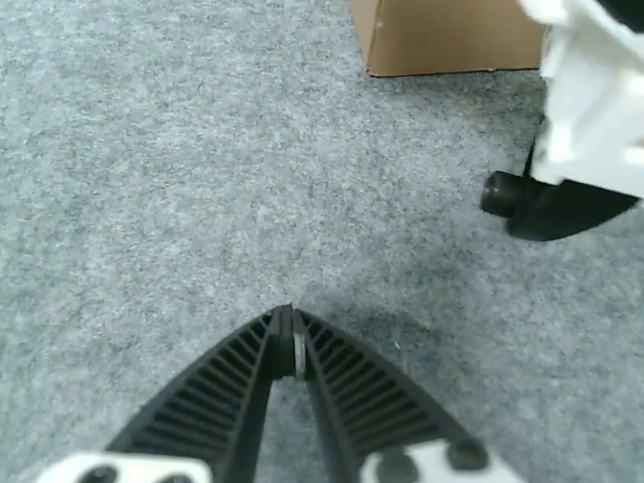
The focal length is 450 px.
direct distance pixel [466, 269]–pixel [502, 298] (inches) ... 0.7
depth of pixel [502, 298] (inches) ... 7.3
camera-to-pixel [62, 181] distance (inches) ... 7.8
pixel [387, 332] distance from lens (inches) ... 6.9
direct distance pixel [182, 348]–pixel [195, 21] (inches) ... 7.2
closer: pixel [182, 348] or pixel [195, 21] ... pixel [182, 348]
